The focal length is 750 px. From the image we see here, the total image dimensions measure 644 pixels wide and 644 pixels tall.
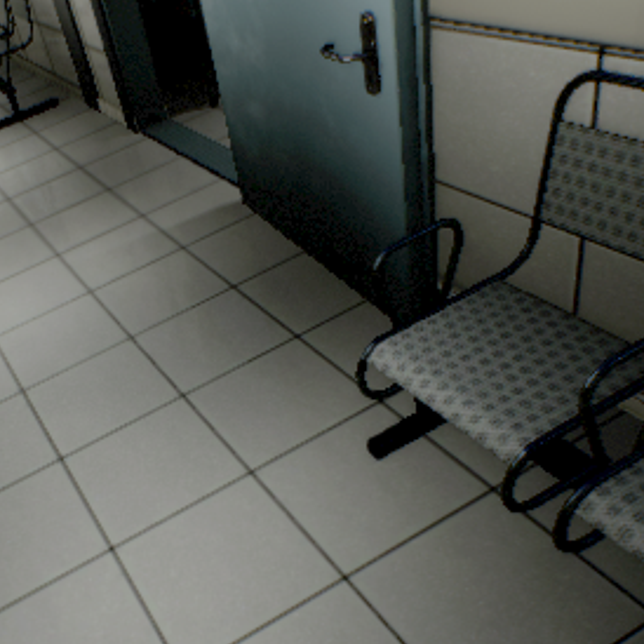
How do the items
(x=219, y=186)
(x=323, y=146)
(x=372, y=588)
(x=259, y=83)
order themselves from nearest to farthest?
1. (x=372, y=588)
2. (x=323, y=146)
3. (x=259, y=83)
4. (x=219, y=186)

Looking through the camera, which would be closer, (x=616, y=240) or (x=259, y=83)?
(x=616, y=240)

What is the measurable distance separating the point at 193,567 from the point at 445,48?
5.50 ft

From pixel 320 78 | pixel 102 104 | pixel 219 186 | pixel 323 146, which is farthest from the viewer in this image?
pixel 102 104

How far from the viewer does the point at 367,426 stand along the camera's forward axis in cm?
247

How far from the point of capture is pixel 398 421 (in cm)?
247

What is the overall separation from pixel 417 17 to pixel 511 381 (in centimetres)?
101

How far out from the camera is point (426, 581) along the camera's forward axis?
6.49 ft

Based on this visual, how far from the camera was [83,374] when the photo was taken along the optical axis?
2.90 m

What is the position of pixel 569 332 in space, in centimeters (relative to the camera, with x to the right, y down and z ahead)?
(57, 4, 199)

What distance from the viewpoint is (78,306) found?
333 cm

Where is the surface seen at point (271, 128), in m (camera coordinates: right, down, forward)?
(-0.23, -0.77, 3.16)

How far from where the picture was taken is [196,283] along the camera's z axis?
11.0ft

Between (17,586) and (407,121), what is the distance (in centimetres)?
179

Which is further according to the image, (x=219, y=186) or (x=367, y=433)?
(x=219, y=186)

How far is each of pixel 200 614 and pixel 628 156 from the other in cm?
152

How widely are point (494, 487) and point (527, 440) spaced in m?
0.54

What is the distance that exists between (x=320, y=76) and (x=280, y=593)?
5.46ft

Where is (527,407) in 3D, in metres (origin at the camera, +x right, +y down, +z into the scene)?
(0.44, 0.20, 1.79)

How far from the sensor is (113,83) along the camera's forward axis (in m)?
5.03

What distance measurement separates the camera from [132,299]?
3.31 metres

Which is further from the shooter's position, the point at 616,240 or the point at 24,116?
the point at 24,116

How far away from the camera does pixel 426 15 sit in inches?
85.7
